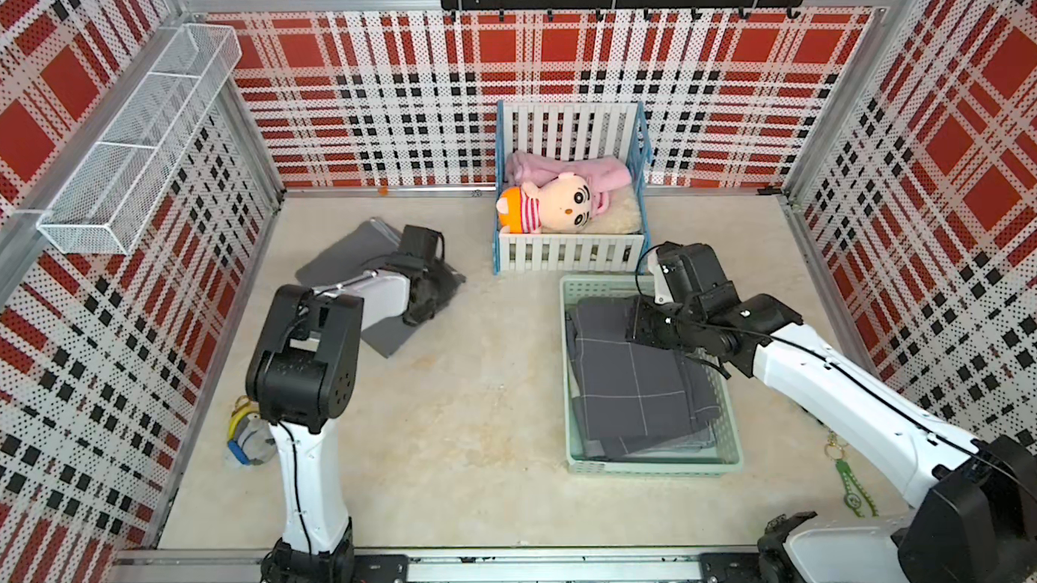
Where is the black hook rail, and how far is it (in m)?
(598, 1), 0.901 m
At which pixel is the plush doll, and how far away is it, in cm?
(566, 202), 101.6 cm
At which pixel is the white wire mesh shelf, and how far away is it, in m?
(105, 204), 0.699 m
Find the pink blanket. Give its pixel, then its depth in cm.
(521, 168), 107.7 cm
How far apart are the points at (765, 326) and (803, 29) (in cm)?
68.0
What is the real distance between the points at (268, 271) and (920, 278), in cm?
118.3
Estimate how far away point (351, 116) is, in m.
1.14
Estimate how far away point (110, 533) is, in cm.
76.4
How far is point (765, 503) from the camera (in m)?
0.83
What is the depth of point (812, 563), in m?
0.61
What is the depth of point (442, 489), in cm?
83.2
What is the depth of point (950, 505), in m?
0.40
